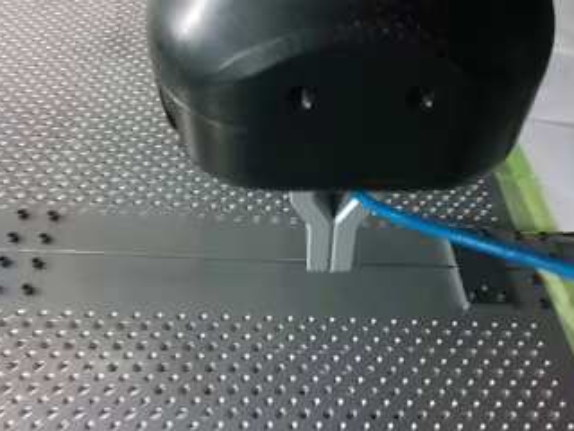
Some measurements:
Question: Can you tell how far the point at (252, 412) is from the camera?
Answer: The camera is 442 millimeters from the point at (252, 412).

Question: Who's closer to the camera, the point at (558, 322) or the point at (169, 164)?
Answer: I'd say the point at (558, 322).

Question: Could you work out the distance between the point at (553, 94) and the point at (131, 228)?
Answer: About 650 millimeters.

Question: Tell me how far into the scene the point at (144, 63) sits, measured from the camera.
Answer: Close to 757 millimeters.

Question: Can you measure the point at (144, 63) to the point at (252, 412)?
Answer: Straight line: 513 millimeters.

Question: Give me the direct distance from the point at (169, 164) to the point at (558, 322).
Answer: That's roughly 445 millimeters.

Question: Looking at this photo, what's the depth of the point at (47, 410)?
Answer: Roughly 426 millimeters.

